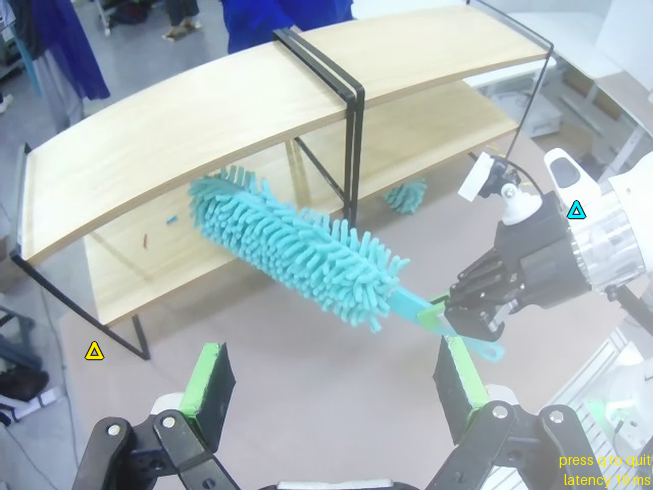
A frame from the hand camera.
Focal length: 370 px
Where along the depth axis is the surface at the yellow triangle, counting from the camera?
0.59 m
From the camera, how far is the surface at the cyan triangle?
0.25 m
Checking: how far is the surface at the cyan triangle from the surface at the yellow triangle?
0.76 m
